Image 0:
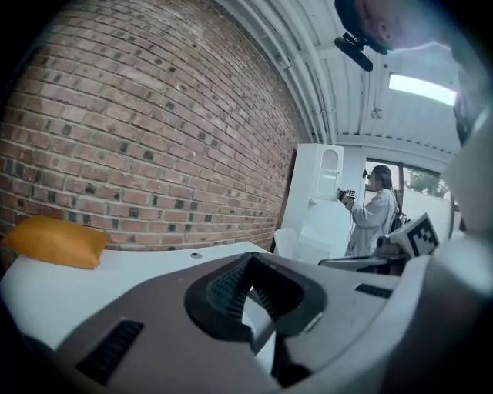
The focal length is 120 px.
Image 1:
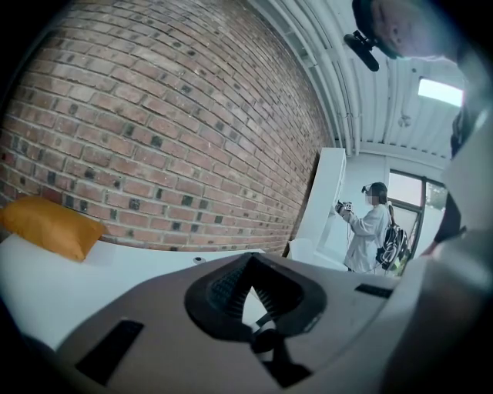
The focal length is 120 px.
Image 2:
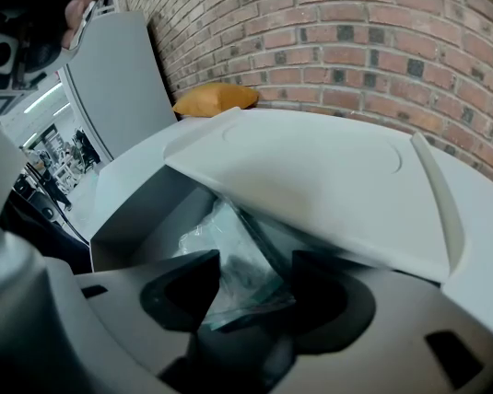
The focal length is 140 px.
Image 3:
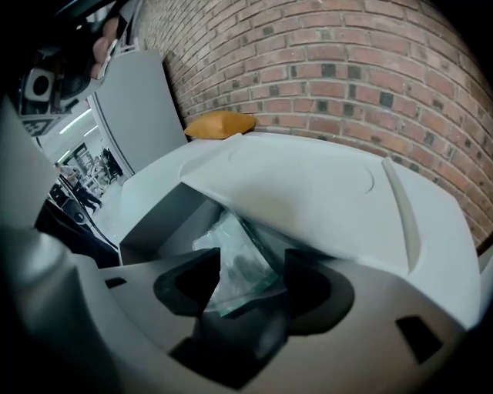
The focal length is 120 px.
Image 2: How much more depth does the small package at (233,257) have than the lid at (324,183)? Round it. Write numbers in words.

three centimetres

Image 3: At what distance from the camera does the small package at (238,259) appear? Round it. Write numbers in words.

eleven centimetres

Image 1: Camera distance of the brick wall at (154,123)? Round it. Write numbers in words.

thirty centimetres

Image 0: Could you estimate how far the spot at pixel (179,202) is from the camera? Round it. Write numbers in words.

fifty centimetres

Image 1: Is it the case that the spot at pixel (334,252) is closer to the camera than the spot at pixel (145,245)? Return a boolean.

false

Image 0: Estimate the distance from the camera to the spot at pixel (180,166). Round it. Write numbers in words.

forty-eight centimetres

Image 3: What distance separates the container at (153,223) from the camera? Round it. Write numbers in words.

thirteen centimetres

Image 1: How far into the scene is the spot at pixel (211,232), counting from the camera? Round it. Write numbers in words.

fifty-five centimetres

